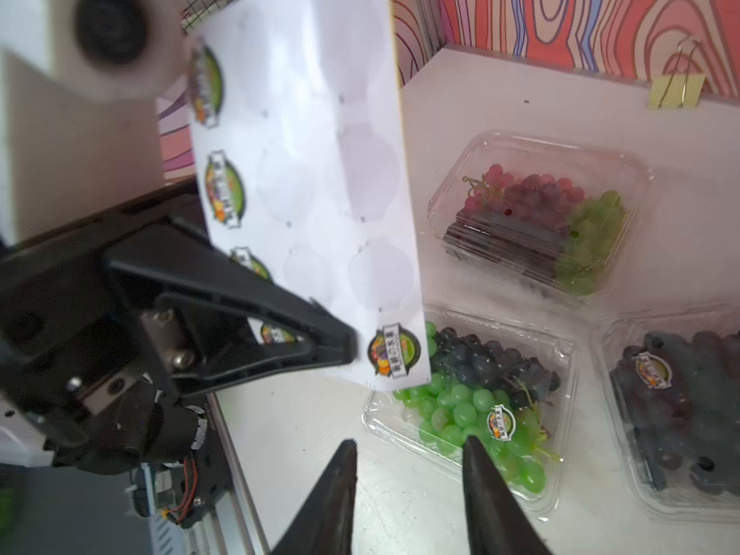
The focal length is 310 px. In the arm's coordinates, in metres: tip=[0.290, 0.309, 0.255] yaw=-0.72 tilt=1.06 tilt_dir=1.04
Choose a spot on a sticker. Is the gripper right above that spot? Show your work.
Sticker: pixel (394, 349)
Where the gripper would land: (495, 479)
Gap right in the image ≈ -0.007 m
Gap up in the image ≈ 0.031 m
Image right, in the arm's axes = (cos(yaw), sin(yaw)) = (cos(-0.72), sin(-0.72)) = (0.752, -0.659)
Image up, in the arm's axes = (-sin(yaw), cos(yaw)) = (0.659, 0.752)
Move = gap right * image right + gap up * image up = -0.007 * (0.752, -0.659) + 0.031 * (0.659, 0.752) = (0.015, 0.028) m
Target = tip + move = (0.290, 0.309) + (0.015, 0.028) = (0.305, 0.337) m
Length of the move = sqrt(0.015^2 + 0.028^2) = 0.032 m
Lined up (within 0.02 m)? 0.032 >= 0.02, so no
